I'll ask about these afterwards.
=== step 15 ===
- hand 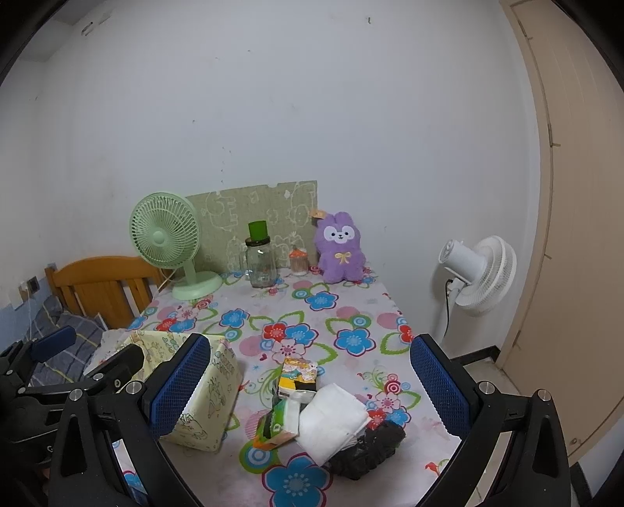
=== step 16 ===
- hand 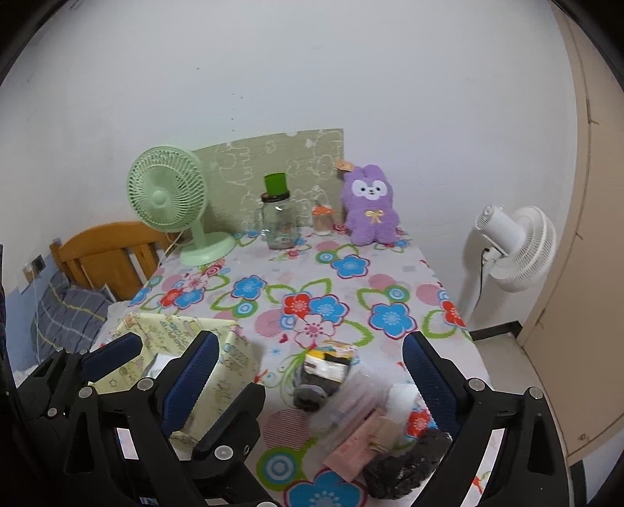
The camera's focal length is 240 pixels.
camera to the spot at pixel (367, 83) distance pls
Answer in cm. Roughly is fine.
Relative to the camera, the spot at pixel (367, 83) sits at a depth of 49 centimeters.
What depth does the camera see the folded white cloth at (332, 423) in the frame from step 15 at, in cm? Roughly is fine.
The range from the camera to the folded white cloth at (332, 423) in the frame from step 15 is 23 centimeters.
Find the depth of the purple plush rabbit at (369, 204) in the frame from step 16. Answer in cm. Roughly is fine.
The z-distance from the camera to the purple plush rabbit at (369, 204) in the frame from step 16 is 56 centimeters.
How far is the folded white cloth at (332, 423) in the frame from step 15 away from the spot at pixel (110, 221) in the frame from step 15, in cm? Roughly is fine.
Taking depth into account, the folded white cloth at (332, 423) in the frame from step 15 and the spot at pixel (110, 221) in the frame from step 15 are 102 centimeters apart.
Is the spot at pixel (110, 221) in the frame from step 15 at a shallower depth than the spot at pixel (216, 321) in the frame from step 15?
No.
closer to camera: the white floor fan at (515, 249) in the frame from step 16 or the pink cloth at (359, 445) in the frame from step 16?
Between the white floor fan at (515, 249) in the frame from step 16 and the pink cloth at (359, 445) in the frame from step 16, the one closer to the camera is the pink cloth.
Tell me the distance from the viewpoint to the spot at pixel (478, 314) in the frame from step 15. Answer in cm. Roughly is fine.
The distance between the camera and the spot at pixel (478, 314) in the frame from step 15 comes out to 63 centimeters.
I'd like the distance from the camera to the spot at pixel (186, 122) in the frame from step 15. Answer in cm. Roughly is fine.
The range from the camera to the spot at pixel (186, 122) in the frame from step 15 is 61 centimeters.
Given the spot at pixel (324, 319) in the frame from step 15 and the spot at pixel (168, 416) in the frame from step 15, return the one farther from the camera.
Of the spot at pixel (324, 319) in the frame from step 15 and the spot at pixel (168, 416) in the frame from step 15, the one with the larger depth is the spot at pixel (324, 319) in the frame from step 15.
